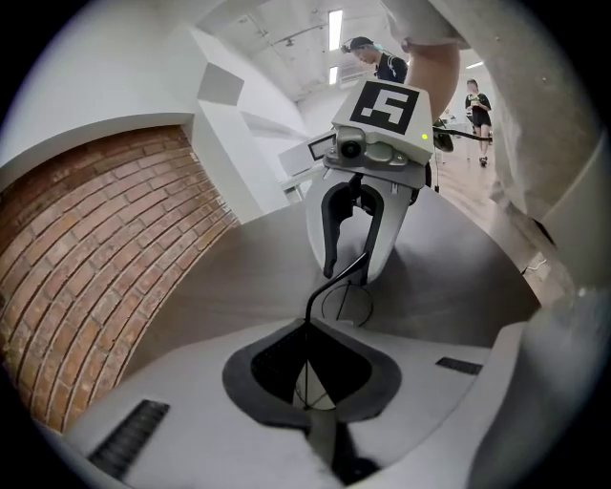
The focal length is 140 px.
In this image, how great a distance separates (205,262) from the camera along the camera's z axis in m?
0.479

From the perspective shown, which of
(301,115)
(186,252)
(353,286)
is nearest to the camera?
(353,286)

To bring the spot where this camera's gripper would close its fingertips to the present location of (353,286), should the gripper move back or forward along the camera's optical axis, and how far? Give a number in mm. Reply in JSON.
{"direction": "forward", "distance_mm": 47}

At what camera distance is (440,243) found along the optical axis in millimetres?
143

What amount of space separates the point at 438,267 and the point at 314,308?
145 millimetres

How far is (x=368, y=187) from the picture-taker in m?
0.126

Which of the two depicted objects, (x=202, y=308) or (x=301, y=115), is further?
(x=301, y=115)

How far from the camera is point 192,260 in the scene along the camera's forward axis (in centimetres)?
55.1

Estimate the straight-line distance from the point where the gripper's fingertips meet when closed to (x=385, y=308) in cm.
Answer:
6.6

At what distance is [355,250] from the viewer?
20.5 cm

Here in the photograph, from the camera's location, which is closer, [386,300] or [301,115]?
[386,300]

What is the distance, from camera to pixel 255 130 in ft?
4.422

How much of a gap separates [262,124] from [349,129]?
74.14 inches

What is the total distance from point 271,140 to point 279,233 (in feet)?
6.403

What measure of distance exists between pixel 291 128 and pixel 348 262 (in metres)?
2.876

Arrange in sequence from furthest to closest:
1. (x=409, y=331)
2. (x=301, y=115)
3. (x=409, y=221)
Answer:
1. (x=301, y=115)
2. (x=409, y=221)
3. (x=409, y=331)

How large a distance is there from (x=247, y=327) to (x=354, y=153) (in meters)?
0.238

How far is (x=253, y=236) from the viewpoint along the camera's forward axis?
443 millimetres

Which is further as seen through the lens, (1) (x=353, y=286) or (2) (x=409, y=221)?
(2) (x=409, y=221)

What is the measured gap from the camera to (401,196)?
11.2cm

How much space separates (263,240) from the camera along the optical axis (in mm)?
380

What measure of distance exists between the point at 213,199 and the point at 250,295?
0.785 meters

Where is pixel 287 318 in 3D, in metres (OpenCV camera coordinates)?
(-0.024, 0.088, 0.158)

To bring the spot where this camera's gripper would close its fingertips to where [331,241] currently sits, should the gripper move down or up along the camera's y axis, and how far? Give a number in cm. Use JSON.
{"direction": "up", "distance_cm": 5.6}

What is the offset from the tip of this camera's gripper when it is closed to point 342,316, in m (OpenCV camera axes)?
(0.026, 0.020, 0.023)

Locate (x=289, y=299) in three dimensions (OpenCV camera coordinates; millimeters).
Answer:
(-24, 73, 180)

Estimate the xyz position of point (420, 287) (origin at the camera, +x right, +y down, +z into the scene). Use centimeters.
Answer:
(11.1, 4.3, 11.8)
